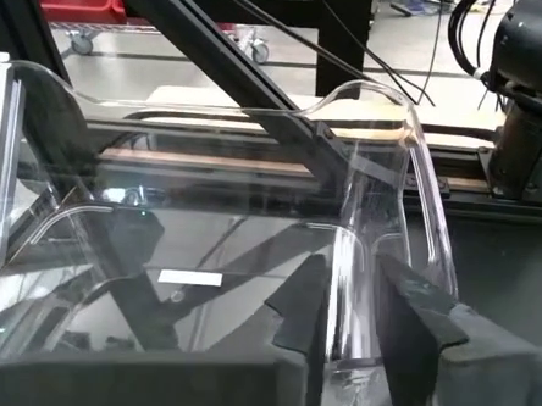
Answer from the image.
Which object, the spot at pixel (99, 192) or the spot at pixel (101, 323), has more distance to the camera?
The spot at pixel (99, 192).
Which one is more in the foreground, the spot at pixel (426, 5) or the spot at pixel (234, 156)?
The spot at pixel (234, 156).
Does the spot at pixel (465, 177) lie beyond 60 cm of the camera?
No.
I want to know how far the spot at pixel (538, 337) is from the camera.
21.9 cm.
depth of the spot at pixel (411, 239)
28.6 cm.
